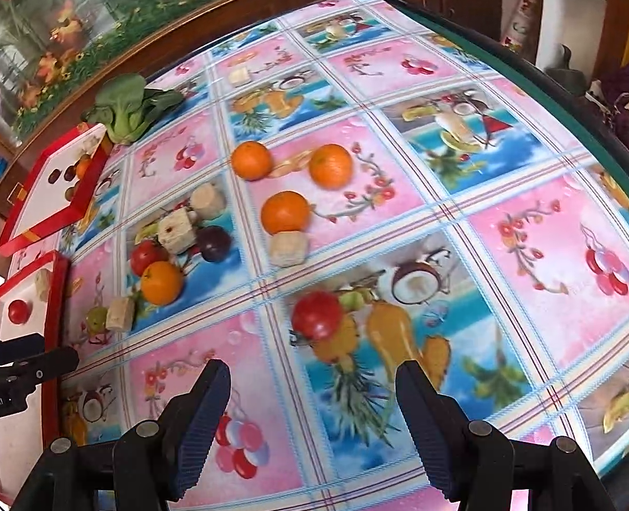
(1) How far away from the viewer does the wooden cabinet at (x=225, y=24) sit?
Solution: Approximately 989 mm
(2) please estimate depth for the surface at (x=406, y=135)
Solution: Approximately 270 mm
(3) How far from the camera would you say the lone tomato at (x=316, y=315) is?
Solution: Approximately 183 mm
